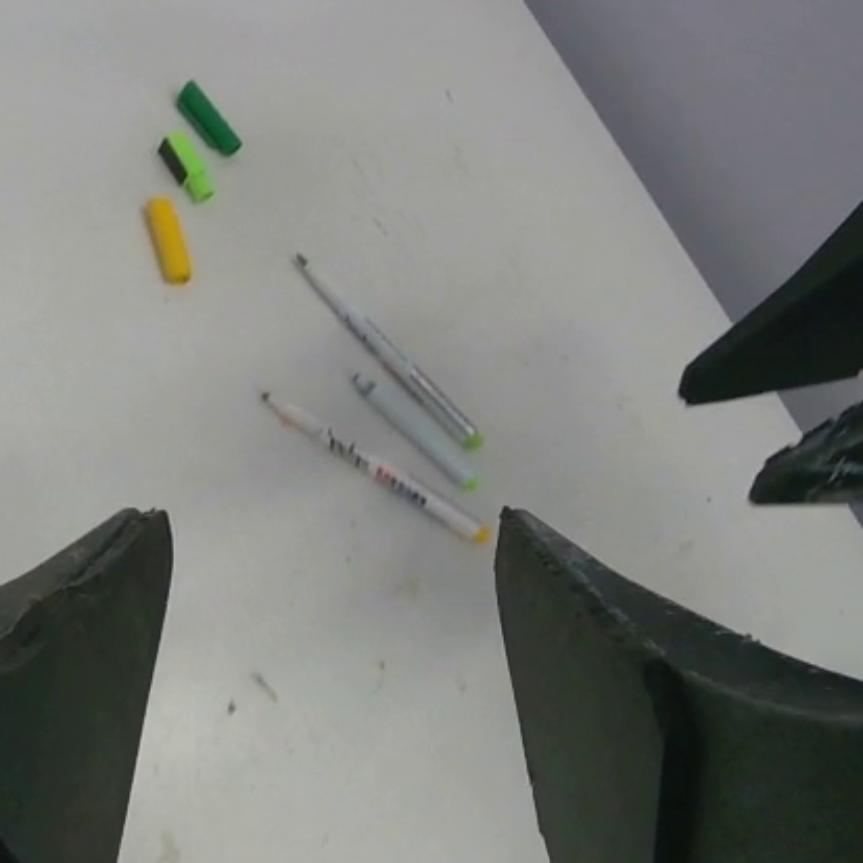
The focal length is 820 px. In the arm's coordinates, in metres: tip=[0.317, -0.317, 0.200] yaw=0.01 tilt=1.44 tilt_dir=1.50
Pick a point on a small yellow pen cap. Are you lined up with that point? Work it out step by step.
Small yellow pen cap: at (164, 222)
Going straight down, the gripper lands at: (70, 708)
Offset right in the picture ≈ 0.002 m
Offset up in the picture ≈ 0.213 m
Picture right, in the arm's axes = (cos(yaw), sin(yaw)) = (cos(0.01), sin(0.01)) = (1.000, 0.010)
Picture up, in the arm's axes = (-sin(yaw), cos(yaw)) = (-0.010, 1.000)
Move = offset right * picture right + offset up * picture up = 0.002 * (1.000, 0.010) + 0.213 * (-0.010, 1.000) = (0.000, 0.213) m
Goal = tip + move = (0.317, -0.317) + (0.000, 0.213) = (0.317, -0.104) m
Length of the move = sqrt(0.000^2 + 0.213^2) = 0.213 m
Lined up (within 0.02 m)? 0.213 >= 0.02, so no
